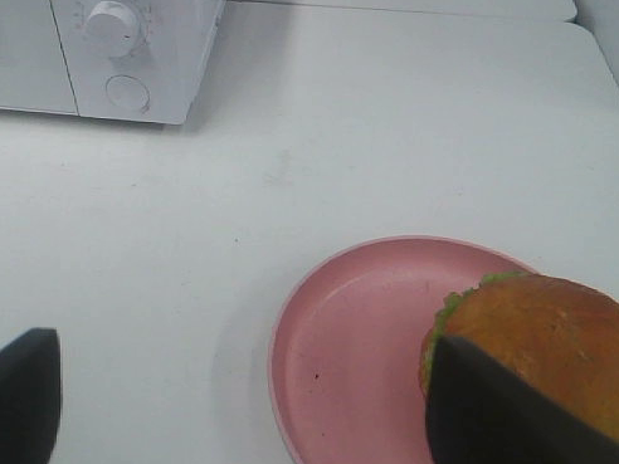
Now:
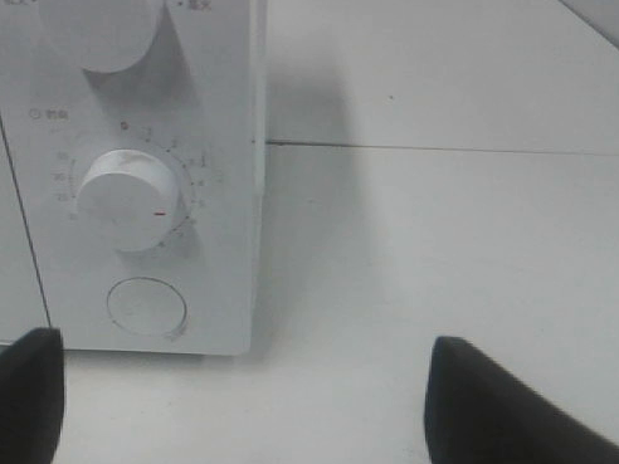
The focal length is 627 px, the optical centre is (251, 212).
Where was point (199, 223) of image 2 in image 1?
[151, 44]
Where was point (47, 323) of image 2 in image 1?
[74, 101]
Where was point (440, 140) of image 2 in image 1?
[359, 1]
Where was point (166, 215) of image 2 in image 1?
[130, 37]
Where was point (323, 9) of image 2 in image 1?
out of view
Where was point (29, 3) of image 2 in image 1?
out of view
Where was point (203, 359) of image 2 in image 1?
[163, 129]
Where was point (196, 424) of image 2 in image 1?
[155, 158]
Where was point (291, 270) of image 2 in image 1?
[226, 85]
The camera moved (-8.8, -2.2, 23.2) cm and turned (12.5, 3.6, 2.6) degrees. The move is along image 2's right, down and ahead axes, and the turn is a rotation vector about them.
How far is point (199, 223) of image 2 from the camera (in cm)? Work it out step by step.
In image 1: (151, 44)
Lens distortion: small
With the camera's turn undone = (151, 44) rotated by (-12.5, -3.6, -2.6) degrees = (110, 189)
Shift in x = 110 - 199 = -89 px
Pixels from centre = 110 - 251 = -141 px
Depth = (focal length * move right - pixels from centre * move ahead) / shift = (627 * (-8.8) - (-141) * 23.2) / (-89) = (-5517.6 - (-3271.2)) / (-89) = -2246.4 / (-89) = 25.2 cm
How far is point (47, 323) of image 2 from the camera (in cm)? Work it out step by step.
In image 1: (74, 101)
Lens distortion: small
With the camera's turn undone = (74, 101) rotated by (-12.5, -3.6, -2.6) degrees = (31, 247)
Shift in y = 247 - 323 = -76 px
Pixels from centre = 247 - 212 = 35 px
Depth = (focal length * move down - pixels from centre * move ahead) / shift = (627 * (-2.2) - 35 * 23.2) / (-76) = (-1379.4 - 812) / (-76) = -2191.4 / (-76) = 28.8 cm
